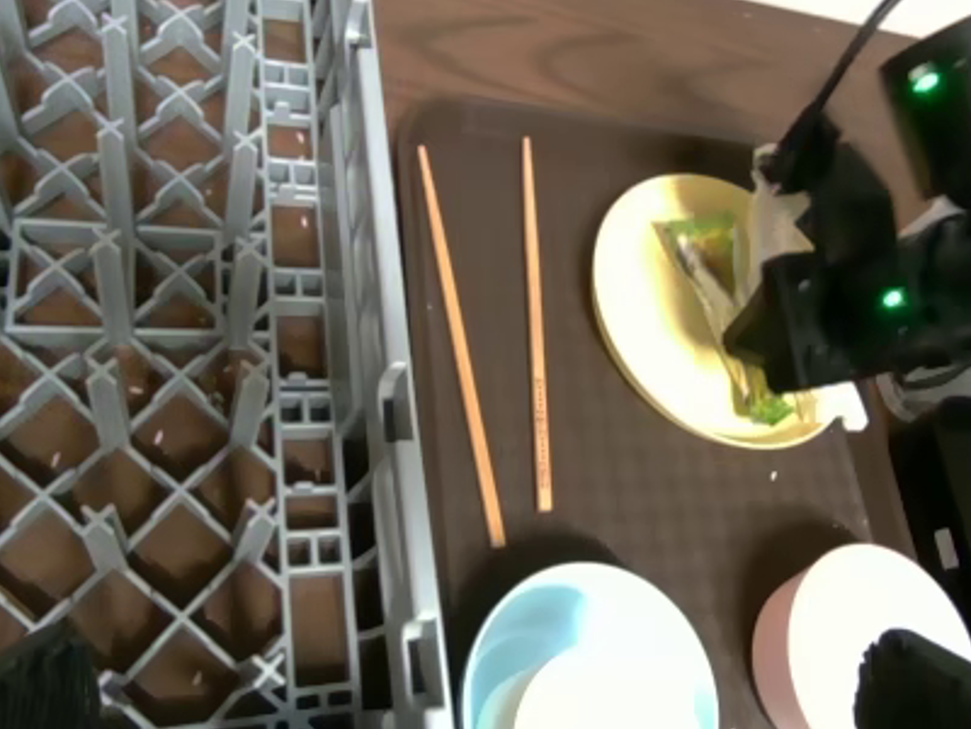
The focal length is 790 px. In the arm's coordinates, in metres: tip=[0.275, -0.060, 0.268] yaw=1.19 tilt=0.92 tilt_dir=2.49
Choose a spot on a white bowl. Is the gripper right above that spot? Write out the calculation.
White bowl: pixel (862, 591)
Where the gripper would land: (251, 723)
Offset right in the picture: about 0.297 m
Offset up in the picture: about 0.066 m
Picture right, in the arm's axes = (cos(yaw), sin(yaw)) = (cos(1.19), sin(1.19)) = (0.372, 0.928)
Picture up, in the arm's axes = (-sin(yaw), cos(yaw)) = (-0.928, 0.372)
Move = offset right * picture right + offset up * picture up = 0.297 * (0.372, 0.928) + 0.066 * (-0.928, 0.372) = (0.049, 0.300) m
Target = tip + move = (0.275, -0.060) + (0.049, 0.300) = (0.324, 0.240) m
Distance to move = sqrt(0.049^2 + 0.300^2) = 0.304 m
Lined up (within 0.02 m)? 0.304 >= 0.02, so no
